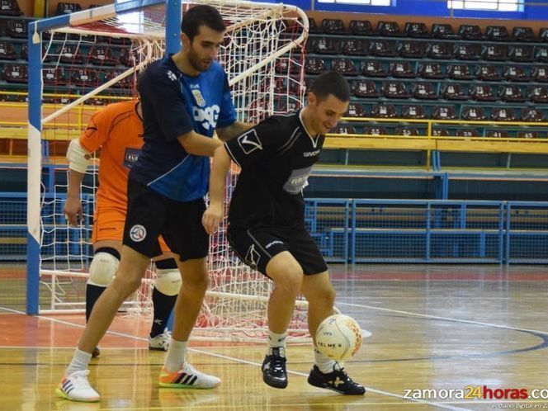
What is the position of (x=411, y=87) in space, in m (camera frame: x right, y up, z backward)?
(3.21, 2.77, -23.29)

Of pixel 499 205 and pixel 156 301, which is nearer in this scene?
pixel 156 301

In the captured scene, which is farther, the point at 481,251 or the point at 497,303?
the point at 481,251

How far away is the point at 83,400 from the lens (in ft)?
14.9

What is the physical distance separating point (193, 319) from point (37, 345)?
197cm

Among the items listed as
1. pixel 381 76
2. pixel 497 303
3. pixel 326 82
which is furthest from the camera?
pixel 381 76

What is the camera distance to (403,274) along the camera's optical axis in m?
15.6

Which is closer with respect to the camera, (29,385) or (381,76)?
(29,385)

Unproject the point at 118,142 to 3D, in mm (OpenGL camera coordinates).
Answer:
(-1070, 434, -6847)

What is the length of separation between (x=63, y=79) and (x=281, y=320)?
15.3 meters

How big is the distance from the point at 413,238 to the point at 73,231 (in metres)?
6.34

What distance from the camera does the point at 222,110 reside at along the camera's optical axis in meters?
5.13

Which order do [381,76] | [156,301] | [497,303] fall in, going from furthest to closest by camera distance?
[381,76]
[497,303]
[156,301]

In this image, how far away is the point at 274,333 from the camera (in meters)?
4.91

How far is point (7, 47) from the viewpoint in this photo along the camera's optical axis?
2068 cm

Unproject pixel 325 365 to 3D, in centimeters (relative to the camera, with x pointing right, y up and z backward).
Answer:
(26, -80, -499)

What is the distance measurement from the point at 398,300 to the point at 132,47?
4.02m

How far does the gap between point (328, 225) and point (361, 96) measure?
519cm

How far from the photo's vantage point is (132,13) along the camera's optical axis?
24.6ft

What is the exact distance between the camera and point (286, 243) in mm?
4958

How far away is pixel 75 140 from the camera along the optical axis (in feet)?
22.7

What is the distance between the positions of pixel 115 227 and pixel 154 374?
4.69 feet

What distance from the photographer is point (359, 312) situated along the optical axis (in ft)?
31.1
